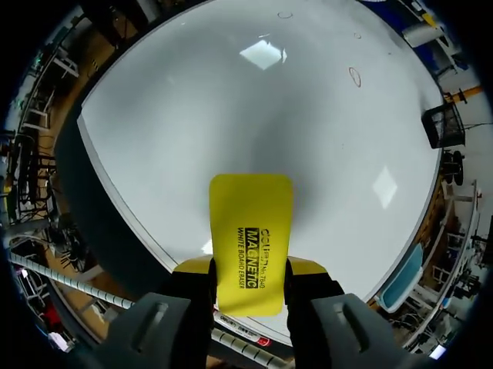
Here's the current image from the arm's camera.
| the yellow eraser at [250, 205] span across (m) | 0.04 |
